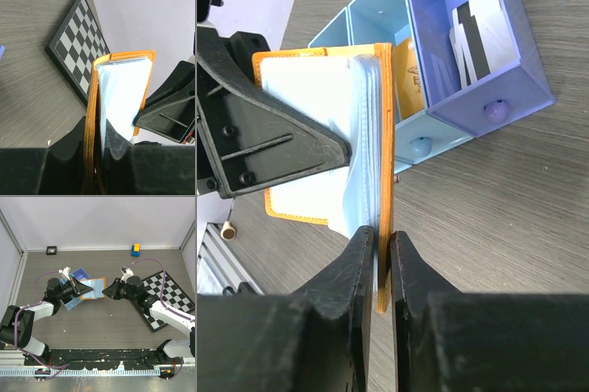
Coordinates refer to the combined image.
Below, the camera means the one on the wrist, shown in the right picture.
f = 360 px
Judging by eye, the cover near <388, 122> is 0.140 m from the camera.
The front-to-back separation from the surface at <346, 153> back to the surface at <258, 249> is 0.393 m.
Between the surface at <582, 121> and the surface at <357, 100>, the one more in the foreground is the surface at <357, 100>.
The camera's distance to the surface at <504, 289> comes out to 0.291 m.
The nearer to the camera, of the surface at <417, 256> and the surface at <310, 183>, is the surface at <417, 256>.
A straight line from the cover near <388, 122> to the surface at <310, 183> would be 0.081 m long.
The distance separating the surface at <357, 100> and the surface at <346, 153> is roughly 0.042 m.
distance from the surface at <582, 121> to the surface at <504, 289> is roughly 0.144 m
